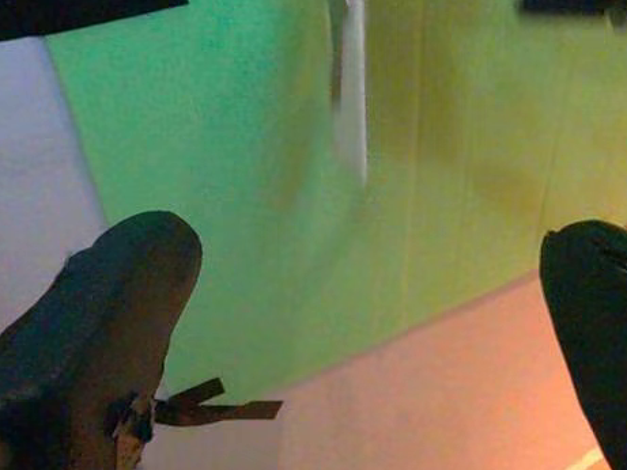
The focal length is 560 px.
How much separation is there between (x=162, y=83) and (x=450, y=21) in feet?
0.484

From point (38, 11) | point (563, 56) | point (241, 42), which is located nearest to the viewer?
point (38, 11)

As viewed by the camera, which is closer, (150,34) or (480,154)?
(150,34)

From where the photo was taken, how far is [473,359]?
0.496 metres

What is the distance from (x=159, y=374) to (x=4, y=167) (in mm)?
178

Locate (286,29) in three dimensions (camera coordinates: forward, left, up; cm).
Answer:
(23.9, 1.2, 9.0)

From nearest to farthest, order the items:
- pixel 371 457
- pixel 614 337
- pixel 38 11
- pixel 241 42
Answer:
pixel 614 337 < pixel 38 11 < pixel 241 42 < pixel 371 457

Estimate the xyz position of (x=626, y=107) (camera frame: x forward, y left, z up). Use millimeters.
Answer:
(394, -228, 92)

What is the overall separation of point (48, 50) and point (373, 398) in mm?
349

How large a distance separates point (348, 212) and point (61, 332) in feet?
0.859

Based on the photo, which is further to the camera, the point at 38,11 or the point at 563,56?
the point at 563,56

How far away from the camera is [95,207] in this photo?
25.0 centimetres

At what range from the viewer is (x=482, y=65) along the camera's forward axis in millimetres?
305

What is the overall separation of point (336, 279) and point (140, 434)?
0.274 metres

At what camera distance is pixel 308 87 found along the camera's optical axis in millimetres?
260

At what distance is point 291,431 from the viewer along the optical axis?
0.421m

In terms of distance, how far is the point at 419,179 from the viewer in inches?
13.09

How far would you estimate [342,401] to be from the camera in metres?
0.431

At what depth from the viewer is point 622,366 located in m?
0.074

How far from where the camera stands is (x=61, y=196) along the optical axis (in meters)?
0.241

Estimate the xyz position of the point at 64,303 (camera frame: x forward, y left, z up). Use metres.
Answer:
(0.068, 0.030, -0.008)

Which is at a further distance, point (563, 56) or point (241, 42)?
point (563, 56)

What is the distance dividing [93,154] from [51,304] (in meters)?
0.183
